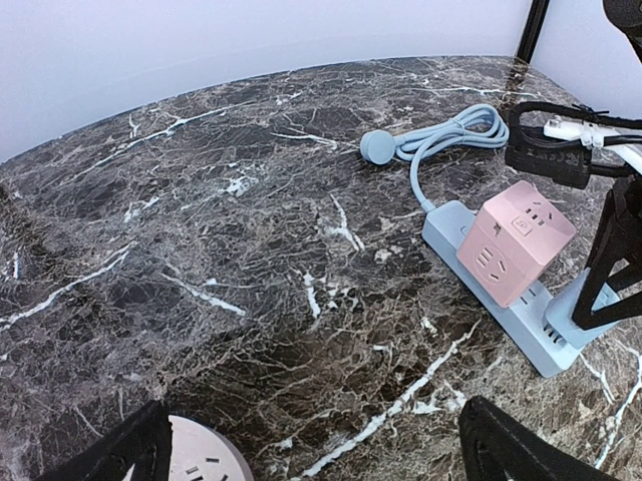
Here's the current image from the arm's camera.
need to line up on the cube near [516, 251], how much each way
12.7 cm right, 0.2 cm up

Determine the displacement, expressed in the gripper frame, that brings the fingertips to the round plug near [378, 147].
6.5 cm right, 3.6 cm up, 29.3 cm forward

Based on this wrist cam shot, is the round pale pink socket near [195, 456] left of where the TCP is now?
yes

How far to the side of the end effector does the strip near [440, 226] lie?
10.3 cm right

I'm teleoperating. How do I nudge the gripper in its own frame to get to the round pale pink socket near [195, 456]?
7.1 cm left, 9.4 cm down, 3.7 cm forward

